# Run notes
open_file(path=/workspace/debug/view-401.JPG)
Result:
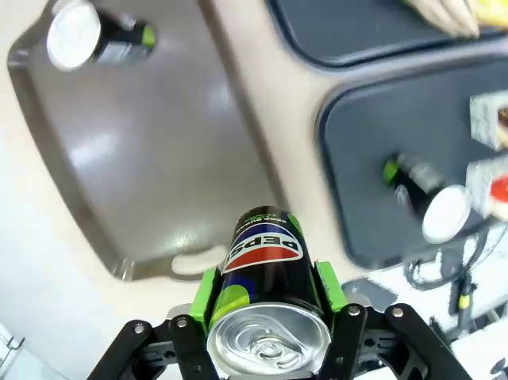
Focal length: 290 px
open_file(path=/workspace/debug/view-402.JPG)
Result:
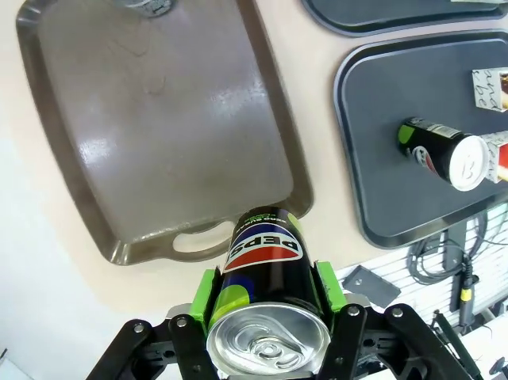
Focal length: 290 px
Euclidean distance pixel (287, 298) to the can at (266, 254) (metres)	0.031
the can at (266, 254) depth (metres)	0.130
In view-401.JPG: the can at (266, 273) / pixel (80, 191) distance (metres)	0.346
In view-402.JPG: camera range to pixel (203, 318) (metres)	0.104
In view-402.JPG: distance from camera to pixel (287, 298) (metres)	0.102
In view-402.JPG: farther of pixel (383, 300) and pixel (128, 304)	pixel (383, 300)
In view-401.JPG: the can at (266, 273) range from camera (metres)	0.116
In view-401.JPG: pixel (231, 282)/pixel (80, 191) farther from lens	pixel (80, 191)
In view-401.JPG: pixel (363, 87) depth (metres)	0.280
